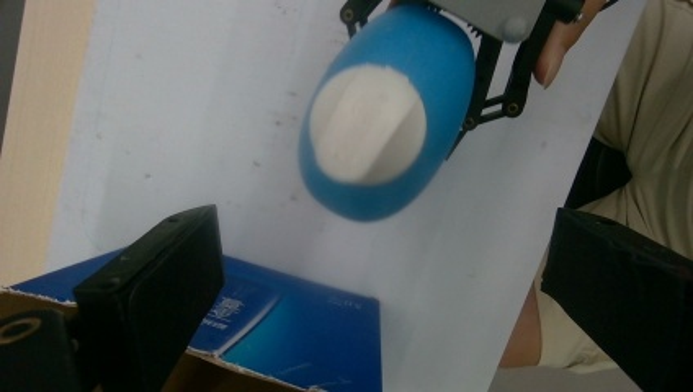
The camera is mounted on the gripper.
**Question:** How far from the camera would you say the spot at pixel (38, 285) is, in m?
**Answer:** 0.239

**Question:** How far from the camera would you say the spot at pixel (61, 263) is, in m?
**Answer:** 0.387

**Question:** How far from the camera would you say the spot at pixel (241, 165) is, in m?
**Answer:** 0.361

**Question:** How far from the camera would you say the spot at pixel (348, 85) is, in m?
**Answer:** 0.091

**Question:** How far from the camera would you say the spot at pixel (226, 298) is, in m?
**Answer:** 0.285

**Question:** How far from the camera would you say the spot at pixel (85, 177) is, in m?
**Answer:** 0.372

